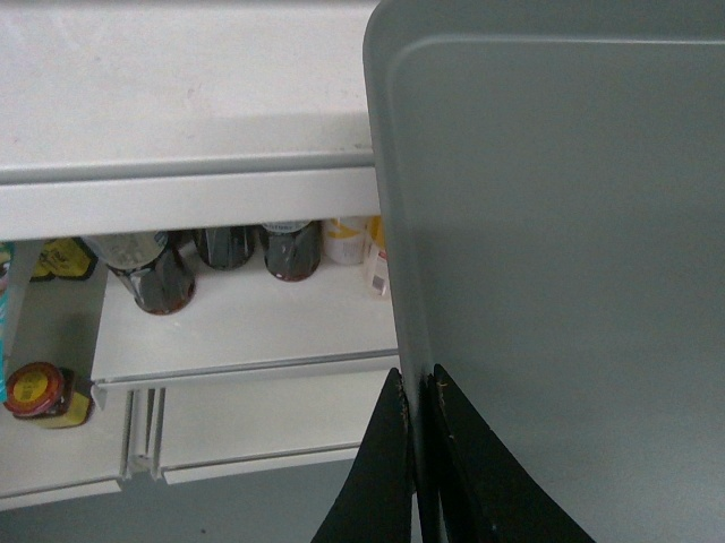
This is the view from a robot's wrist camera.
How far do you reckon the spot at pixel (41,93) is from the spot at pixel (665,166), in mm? Roughly 292 mm in a straight line.
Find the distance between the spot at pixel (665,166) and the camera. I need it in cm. Roughly 13.9 cm from the viewpoint.
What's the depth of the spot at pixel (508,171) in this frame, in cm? Approximately 13.1 cm.
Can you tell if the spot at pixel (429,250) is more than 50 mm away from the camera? Yes
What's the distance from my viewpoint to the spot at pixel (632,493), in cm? Somewhere near 9.7 cm.
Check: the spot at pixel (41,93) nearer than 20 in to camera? Yes
